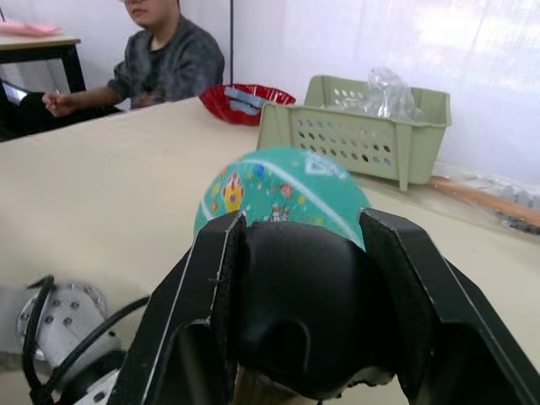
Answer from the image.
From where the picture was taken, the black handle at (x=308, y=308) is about 2.6 inches away.
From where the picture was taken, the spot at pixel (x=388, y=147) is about 20.3 inches away.
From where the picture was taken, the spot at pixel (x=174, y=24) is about 44.7 inches away.
